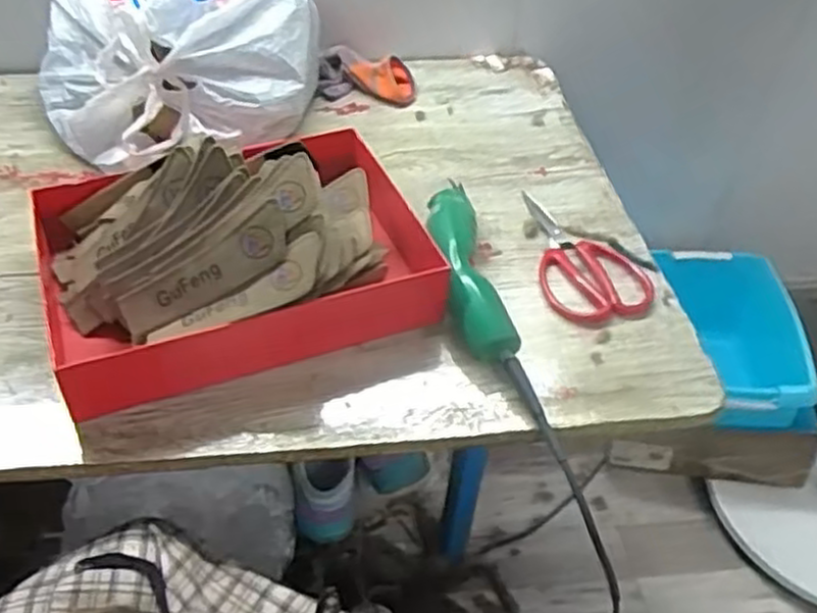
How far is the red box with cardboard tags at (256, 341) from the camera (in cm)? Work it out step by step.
Opposite edges: (44, 320), (420, 220)
Real span ≈ 34.3 cm
Span in the image = sqrt((420 - 44)^2 + (320 - 220)^2) = 389 px
Focal length ≈ 790 px
Depth = focal length * real span / span in the image = 790 * 34.3 / 389 = 69.7 cm
